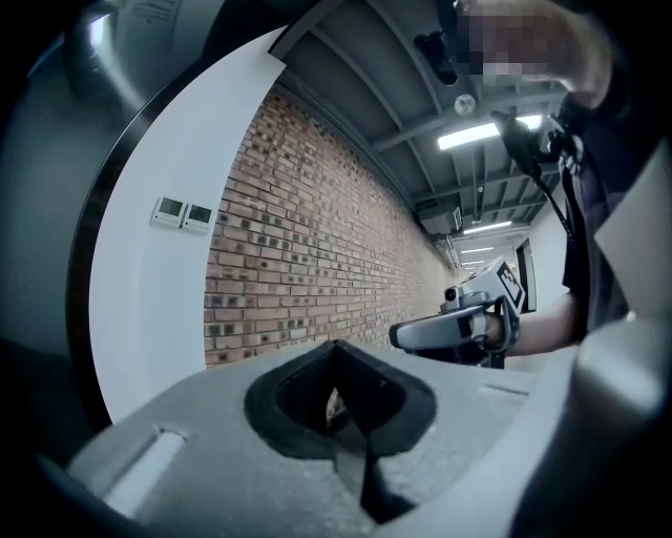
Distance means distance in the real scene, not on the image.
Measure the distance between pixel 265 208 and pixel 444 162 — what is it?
2.46m

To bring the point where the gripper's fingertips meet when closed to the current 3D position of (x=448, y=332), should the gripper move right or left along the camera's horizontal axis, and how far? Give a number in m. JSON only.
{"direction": "right", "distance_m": 0.102}

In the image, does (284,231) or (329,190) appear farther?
(329,190)

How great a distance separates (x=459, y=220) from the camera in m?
2.62

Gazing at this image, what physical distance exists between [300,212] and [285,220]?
0.429 ft

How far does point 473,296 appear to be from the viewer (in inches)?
6.19

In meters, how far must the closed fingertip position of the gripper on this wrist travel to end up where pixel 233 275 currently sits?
0.68

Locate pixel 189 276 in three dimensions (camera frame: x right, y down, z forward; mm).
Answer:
(-457, 44, 389)

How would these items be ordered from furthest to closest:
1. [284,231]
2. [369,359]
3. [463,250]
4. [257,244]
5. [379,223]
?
[463,250] → [379,223] → [284,231] → [257,244] → [369,359]

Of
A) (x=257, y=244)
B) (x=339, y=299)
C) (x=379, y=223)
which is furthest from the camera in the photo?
(x=379, y=223)

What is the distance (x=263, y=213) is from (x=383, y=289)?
1.33 metres

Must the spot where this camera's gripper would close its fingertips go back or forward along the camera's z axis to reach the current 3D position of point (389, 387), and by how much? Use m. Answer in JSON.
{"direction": "back", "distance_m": 0.055}

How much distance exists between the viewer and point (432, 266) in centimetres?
376.4

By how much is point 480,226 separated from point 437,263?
1803 mm

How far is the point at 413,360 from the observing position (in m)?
0.07

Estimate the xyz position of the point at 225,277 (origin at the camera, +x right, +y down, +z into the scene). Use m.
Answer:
(-0.472, 0.065, 0.594)

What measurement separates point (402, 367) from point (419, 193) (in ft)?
10.57

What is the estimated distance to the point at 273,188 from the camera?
807 millimetres

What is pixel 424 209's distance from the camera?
2.79 metres

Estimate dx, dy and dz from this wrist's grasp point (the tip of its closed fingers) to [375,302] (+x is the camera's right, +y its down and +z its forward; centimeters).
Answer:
(36.7, 31.9, 133.7)

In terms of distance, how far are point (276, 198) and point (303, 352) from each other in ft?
2.95

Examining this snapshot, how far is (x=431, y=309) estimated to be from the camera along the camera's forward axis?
3.31 metres

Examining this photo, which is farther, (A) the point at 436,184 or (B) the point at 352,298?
(A) the point at 436,184

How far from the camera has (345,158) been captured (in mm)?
1400

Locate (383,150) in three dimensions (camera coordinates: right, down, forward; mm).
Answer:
(629, -1469, 1768)

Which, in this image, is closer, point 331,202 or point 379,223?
point 331,202

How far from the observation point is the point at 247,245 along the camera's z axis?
2.238 feet
